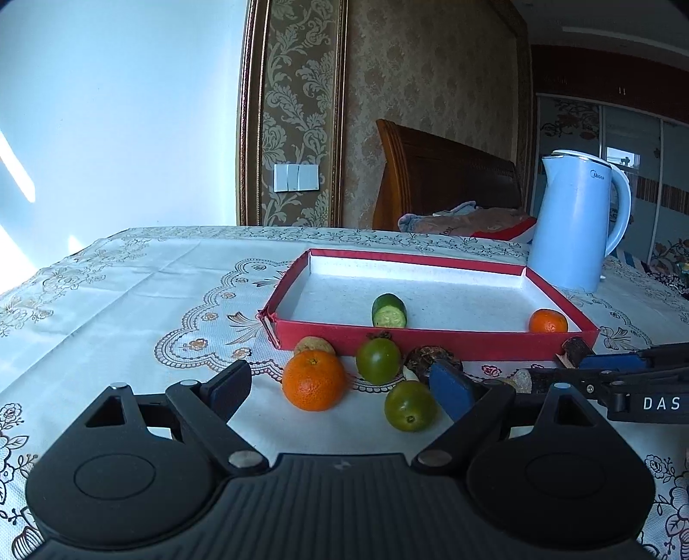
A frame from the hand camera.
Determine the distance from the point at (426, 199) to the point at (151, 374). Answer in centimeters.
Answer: 139.1
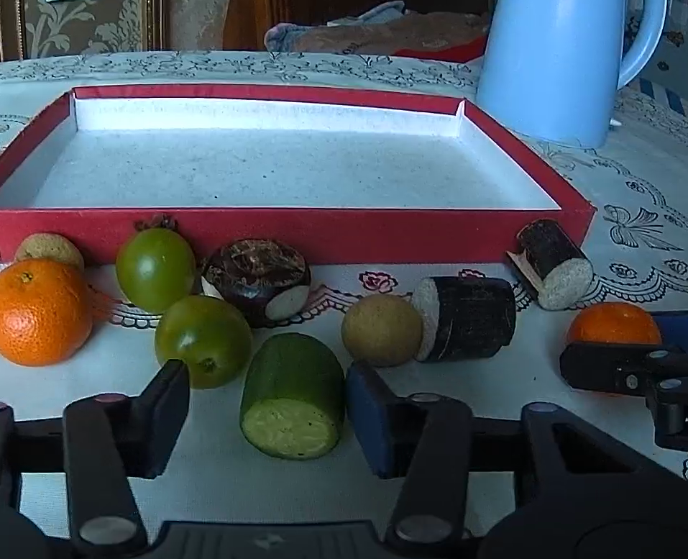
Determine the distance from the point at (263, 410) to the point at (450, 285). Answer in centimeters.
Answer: 9.0
